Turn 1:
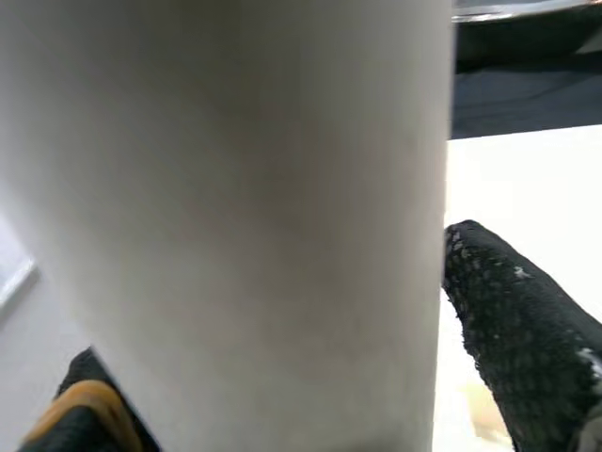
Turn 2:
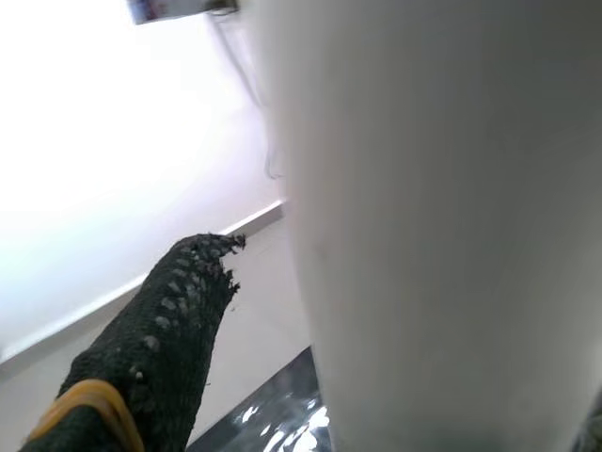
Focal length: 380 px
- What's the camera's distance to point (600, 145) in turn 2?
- 63 millimetres
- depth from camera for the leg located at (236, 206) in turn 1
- 54 millimetres
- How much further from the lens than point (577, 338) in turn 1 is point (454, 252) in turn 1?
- 22 millimetres
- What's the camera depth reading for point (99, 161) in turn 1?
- 49 millimetres
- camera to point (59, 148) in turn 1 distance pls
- 50 millimetres
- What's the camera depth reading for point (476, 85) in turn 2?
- 62 millimetres
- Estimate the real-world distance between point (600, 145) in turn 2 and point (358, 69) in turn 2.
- 43 millimetres
